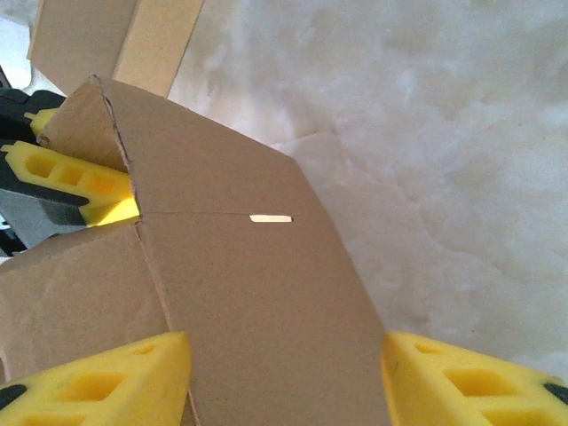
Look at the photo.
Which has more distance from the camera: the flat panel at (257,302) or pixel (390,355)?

the flat panel at (257,302)

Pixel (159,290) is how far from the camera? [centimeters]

10 centimeters

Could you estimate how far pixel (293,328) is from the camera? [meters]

0.13 meters

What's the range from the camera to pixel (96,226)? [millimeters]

139 millimeters

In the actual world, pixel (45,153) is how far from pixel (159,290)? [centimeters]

9 centimeters

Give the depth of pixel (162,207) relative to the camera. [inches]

4 inches

